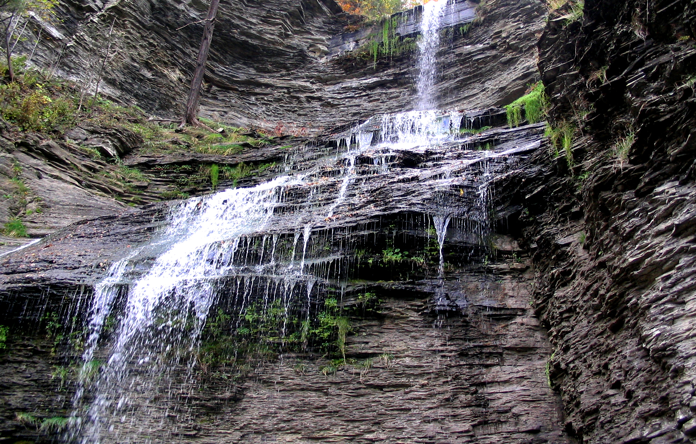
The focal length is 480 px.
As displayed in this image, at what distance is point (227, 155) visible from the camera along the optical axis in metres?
15.4

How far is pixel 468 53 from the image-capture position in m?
19.7

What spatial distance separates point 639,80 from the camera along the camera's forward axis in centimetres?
619

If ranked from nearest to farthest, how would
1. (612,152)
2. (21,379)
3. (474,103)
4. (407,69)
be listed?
(612,152) → (21,379) → (474,103) → (407,69)

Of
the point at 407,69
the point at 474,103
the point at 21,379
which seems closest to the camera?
the point at 21,379

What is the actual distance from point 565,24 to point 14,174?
12852mm

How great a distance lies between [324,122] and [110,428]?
15106 millimetres

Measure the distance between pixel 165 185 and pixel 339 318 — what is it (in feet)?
29.1

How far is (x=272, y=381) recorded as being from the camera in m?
7.95

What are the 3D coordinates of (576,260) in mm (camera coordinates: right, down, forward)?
(3408, 573, 7168)

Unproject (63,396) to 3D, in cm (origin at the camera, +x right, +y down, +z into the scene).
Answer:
(-487, 299, 824)

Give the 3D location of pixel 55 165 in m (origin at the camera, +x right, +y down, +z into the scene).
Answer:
(-7.90, -1.52, 12.99)

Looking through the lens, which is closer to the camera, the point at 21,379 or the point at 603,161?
the point at 603,161

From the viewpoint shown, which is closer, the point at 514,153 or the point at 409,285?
the point at 409,285

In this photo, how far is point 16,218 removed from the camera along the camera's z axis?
36.7ft

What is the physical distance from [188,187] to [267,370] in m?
8.03

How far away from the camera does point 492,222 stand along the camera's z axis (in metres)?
9.18

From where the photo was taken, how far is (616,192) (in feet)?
20.0

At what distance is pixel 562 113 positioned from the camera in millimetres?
8586

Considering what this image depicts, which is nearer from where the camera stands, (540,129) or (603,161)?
(603,161)

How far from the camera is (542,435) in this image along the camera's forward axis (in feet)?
20.9

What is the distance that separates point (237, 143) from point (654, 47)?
41.5 feet

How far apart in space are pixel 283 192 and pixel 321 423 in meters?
5.74
